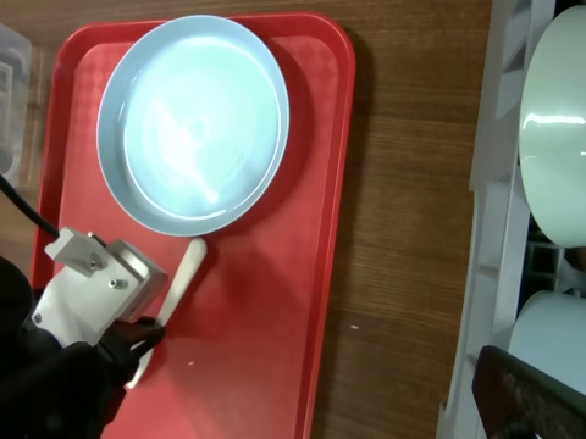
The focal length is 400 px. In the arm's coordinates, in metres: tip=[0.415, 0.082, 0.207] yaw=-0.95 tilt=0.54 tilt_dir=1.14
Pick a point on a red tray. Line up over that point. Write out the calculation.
Red tray: pixel (230, 382)
Spot straight below the gripper: (366, 275)
Error right in the picture ≈ -0.113 m
Error up in the picture ≈ -0.095 m
Picture right, in the arm's axes = (cos(yaw), sin(yaw)) = (cos(-0.95), sin(-0.95)) = (0.582, -0.813)
Picture up, in the arm's axes = (-sin(yaw), cos(yaw)) = (0.813, 0.582)
Move = error right · picture right + error up · picture up = -0.113 · (0.582, -0.813) + (-0.095) · (0.813, 0.582) = (-0.143, 0.037) m
Goal = tip + move = (0.415, 0.082) + (-0.143, 0.037) = (0.272, 0.119) m
Length of the move = √((-0.143)² + 0.037²) = 0.148 m
Lined up to begin with (within 0.02 m)? 0.148 ≥ 0.02, so no
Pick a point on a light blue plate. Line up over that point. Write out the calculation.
Light blue plate: pixel (194, 110)
Spot straight below the gripper: (366, 275)
Error right in the picture ≈ -0.148 m
Error up in the picture ≈ 0.138 m
Picture right, in the arm's axes = (cos(yaw), sin(yaw)) = (cos(-0.95), sin(-0.95)) = (0.582, -0.813)
Picture up, in the arm's axes = (-sin(yaw), cos(yaw)) = (0.813, 0.582)
Move = error right · picture right + error up · picture up = -0.148 · (0.582, -0.813) + 0.138 · (0.813, 0.582) = (0.026, 0.201) m
Goal = tip + move = (0.415, 0.082) + (0.026, 0.201) = (0.441, 0.283) m
Length of the move = √(0.026² + 0.201²) = 0.203 m
Lined up to begin with (within 0.02 m)? 0.203 ≥ 0.02, so no
